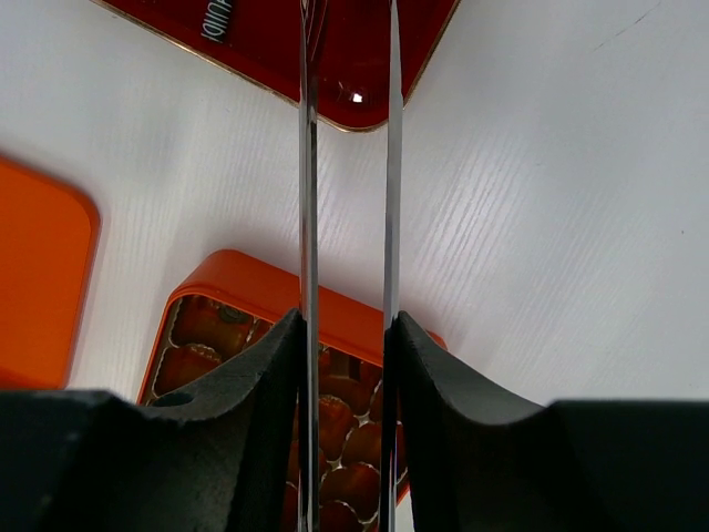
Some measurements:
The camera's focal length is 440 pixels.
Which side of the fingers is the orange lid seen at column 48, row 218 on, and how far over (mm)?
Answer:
198 millimetres to the left
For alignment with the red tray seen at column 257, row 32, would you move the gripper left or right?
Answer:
Left
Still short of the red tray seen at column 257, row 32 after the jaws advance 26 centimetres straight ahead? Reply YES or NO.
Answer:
NO
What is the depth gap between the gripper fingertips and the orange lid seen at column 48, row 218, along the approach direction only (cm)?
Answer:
Around 11.9 centimetres
